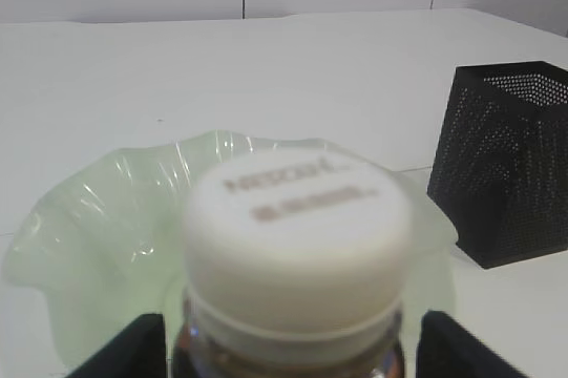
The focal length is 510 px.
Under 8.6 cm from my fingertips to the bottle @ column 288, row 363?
yes

